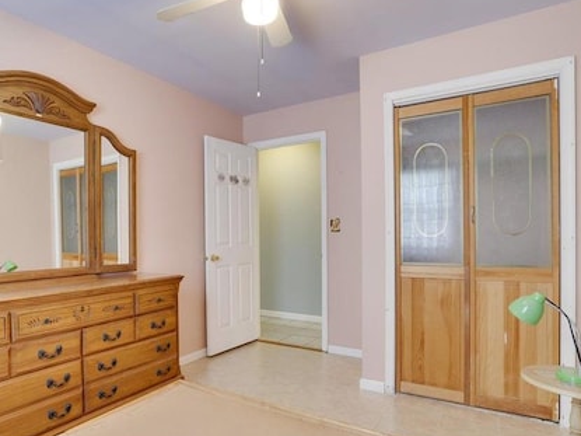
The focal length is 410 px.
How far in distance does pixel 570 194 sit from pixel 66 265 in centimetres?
324

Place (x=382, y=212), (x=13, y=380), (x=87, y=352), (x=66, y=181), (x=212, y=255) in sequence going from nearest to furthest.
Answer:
(x=13, y=380) < (x=87, y=352) < (x=66, y=181) < (x=382, y=212) < (x=212, y=255)

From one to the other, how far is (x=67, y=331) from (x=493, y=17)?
3.23 metres

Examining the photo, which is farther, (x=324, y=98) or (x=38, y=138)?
(x=324, y=98)

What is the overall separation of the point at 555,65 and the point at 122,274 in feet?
10.5

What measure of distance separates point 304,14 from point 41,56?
172cm

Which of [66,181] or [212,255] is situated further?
[212,255]

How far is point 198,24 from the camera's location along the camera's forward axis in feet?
8.62

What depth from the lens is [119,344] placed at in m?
2.40

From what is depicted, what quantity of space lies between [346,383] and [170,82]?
2998mm

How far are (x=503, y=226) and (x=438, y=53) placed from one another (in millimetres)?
1267

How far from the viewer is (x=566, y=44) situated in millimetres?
2738

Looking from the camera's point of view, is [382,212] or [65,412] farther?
[382,212]

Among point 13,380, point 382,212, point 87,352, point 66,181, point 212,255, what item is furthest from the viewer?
point 212,255

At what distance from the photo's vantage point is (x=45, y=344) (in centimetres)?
196

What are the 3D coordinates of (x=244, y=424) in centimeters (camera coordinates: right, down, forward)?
(-13, 57, 110)

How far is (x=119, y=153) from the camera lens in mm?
3086

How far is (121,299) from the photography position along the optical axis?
2.43m

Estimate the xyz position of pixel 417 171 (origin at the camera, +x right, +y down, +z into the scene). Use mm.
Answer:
(918, -334, 3168)

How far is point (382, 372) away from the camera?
3.15 meters

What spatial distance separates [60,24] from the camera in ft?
8.19

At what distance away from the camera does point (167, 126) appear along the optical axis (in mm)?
3600

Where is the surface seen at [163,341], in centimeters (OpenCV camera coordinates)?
(-90, 87, 274)
